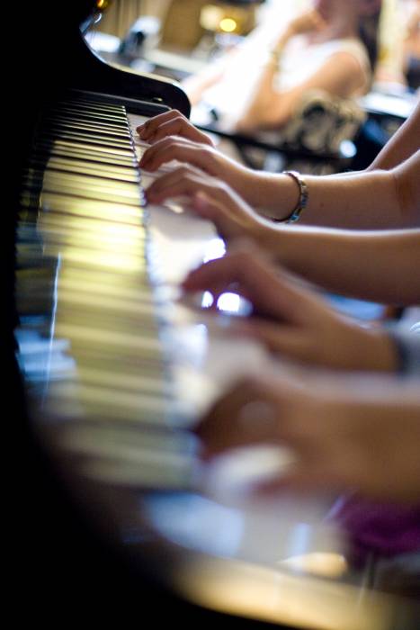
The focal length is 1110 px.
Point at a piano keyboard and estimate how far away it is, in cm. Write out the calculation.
Location: (111, 301)
Edge pixels: (75, 96), (140, 485)
Size in pixels = sqrt((140 - 75)^2 + (485 - 96)^2) = 394 px
Actual size ≈ 60.0 cm
Distance from the camera = focal length * actual size / size in pixels = 1110 * 60.0 / 394 = 169.0 cm
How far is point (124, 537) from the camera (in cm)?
150.0
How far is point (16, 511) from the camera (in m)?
1.60
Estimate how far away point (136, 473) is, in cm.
151.1
